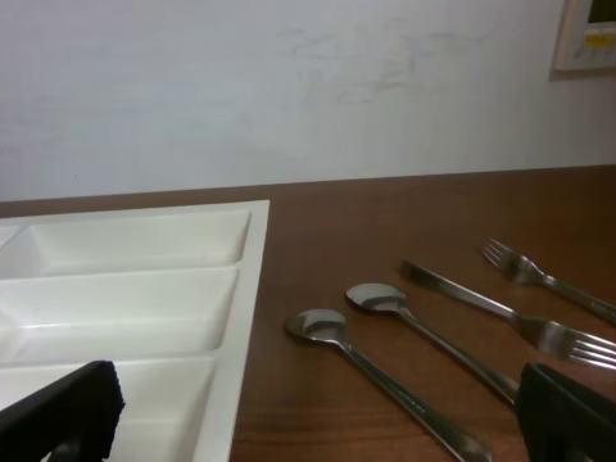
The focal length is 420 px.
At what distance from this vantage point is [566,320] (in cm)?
34.1

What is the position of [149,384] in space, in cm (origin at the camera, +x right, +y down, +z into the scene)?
(-9.9, 9.5, 26.0)

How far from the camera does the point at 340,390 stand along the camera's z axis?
0.970 feet

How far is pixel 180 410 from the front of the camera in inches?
10.53

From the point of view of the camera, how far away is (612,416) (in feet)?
0.219

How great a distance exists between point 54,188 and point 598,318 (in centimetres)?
70.7

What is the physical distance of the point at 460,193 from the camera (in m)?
0.560

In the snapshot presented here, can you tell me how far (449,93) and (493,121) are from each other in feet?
0.253

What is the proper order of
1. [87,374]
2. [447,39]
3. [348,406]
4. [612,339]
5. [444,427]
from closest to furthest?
[87,374] → [444,427] → [348,406] → [612,339] → [447,39]

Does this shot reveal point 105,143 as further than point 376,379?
Yes

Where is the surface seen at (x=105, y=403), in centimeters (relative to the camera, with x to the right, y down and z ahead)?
(-4.4, 3.7, 9.0)

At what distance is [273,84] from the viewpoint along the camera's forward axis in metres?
0.554

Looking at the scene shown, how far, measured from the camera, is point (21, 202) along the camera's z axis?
0.636m

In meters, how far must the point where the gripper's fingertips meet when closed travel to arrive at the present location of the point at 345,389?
0.218

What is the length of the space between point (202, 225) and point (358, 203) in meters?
0.217

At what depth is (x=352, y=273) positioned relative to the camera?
41.7 cm

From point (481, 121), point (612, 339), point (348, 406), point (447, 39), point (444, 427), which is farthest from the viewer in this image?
point (481, 121)

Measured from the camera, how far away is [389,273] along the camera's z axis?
413 mm

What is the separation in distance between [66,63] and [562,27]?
63.3cm

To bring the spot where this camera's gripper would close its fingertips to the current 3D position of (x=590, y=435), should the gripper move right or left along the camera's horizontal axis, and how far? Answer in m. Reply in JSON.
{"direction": "right", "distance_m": 0.047}

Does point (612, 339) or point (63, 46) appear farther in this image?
point (63, 46)

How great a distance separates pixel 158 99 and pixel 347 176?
0.285 meters

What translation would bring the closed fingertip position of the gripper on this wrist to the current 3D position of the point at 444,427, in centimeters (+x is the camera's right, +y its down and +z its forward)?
(8.5, 9.0, 16.6)

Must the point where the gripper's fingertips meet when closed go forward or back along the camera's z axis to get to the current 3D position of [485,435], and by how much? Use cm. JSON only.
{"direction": "forward", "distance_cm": 16.3}

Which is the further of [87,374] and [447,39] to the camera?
[447,39]

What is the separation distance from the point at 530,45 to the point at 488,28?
0.061 metres

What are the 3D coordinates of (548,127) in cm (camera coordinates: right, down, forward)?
(33.8, -14.5, 57.6)
